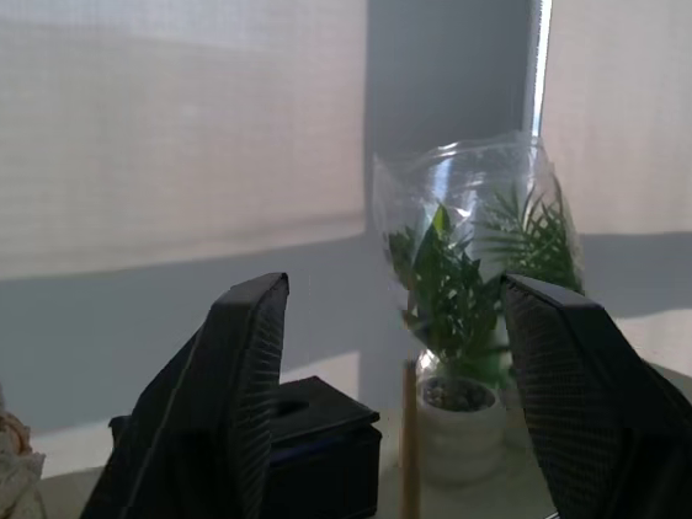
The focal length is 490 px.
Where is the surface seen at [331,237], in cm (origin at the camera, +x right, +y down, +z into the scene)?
(-2.1, -3.2, 71.5)

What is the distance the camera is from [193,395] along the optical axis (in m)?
0.064

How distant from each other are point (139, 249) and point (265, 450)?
0.600m

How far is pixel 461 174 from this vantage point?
47.5cm

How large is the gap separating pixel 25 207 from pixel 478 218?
51.7 centimetres

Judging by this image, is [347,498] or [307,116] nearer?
[347,498]

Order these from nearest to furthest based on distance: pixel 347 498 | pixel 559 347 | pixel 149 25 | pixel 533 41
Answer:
pixel 559 347
pixel 347 498
pixel 149 25
pixel 533 41

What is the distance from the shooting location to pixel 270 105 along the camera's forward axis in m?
0.642

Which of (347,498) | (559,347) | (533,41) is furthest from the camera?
(533,41)

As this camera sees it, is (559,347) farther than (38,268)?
No

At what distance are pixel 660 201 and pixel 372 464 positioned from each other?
0.818m

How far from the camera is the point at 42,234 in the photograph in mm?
582

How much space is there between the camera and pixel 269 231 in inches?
26.83

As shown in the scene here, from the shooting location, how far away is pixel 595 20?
0.797 meters

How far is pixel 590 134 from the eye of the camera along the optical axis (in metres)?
0.842

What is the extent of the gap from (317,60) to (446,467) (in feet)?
1.712

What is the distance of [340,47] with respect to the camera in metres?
0.661

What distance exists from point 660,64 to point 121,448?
1051 millimetres

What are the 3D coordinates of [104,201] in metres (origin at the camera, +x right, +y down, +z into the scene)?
(-0.297, -0.072, 0.596)

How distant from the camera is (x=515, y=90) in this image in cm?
79.3

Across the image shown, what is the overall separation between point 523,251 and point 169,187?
1.420ft

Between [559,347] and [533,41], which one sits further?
[533,41]

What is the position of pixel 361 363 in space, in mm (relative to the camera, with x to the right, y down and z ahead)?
(24, 163, 769)
